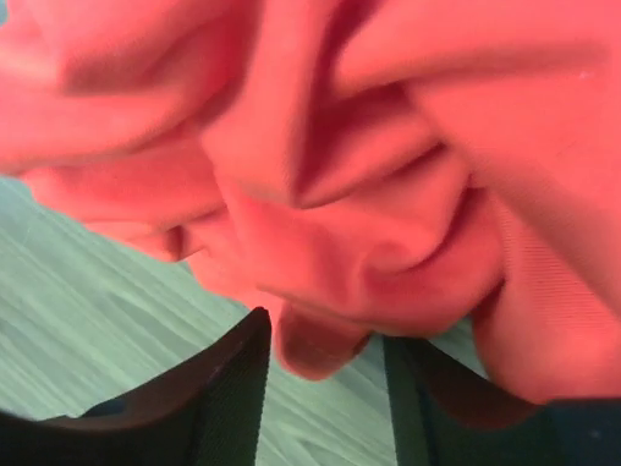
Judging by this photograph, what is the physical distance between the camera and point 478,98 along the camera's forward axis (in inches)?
2.71

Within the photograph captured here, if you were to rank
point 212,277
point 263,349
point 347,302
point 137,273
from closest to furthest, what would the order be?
point 347,302, point 263,349, point 212,277, point 137,273

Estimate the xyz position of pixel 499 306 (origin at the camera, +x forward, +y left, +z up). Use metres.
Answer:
(0.095, -0.038, -0.015)

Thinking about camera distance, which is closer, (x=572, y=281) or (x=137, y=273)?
(x=572, y=281)

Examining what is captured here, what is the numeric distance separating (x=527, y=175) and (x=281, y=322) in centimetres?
8.5

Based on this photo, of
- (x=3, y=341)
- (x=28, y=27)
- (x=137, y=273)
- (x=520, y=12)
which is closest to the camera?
(x=520, y=12)

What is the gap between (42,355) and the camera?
0.236 metres

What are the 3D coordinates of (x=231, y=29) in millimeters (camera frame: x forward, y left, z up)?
(76, 12, 31)

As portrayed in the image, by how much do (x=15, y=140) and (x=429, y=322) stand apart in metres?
0.087

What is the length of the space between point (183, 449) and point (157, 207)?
2.47 inches

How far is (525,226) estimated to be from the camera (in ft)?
0.266

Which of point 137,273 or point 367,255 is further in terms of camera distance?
point 137,273

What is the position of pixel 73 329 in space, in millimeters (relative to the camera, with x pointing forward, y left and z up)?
(219, 105, -43)

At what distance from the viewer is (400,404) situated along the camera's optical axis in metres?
0.094

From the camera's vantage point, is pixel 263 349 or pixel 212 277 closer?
pixel 263 349

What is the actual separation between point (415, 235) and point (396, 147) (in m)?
0.020

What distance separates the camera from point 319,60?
7.4cm

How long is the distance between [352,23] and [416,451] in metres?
0.065

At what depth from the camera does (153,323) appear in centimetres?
19.5

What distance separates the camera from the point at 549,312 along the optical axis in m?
0.083

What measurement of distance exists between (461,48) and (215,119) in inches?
1.71

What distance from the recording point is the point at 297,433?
18.1cm

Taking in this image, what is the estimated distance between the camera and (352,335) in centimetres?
12.6
